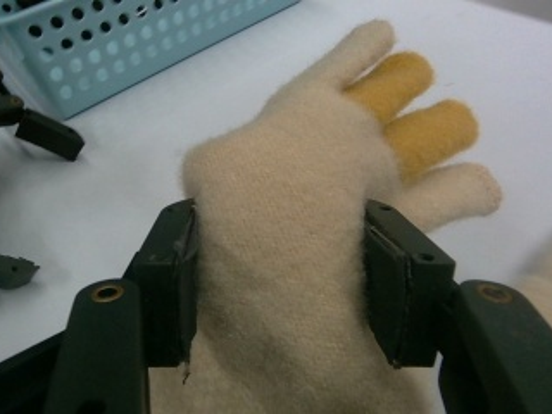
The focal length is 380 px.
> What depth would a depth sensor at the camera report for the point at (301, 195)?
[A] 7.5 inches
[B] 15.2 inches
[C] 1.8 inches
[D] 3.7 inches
[D]
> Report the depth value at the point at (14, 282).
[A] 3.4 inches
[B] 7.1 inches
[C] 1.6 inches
[B]
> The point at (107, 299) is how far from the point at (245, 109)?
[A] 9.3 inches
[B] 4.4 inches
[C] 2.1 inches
[A]
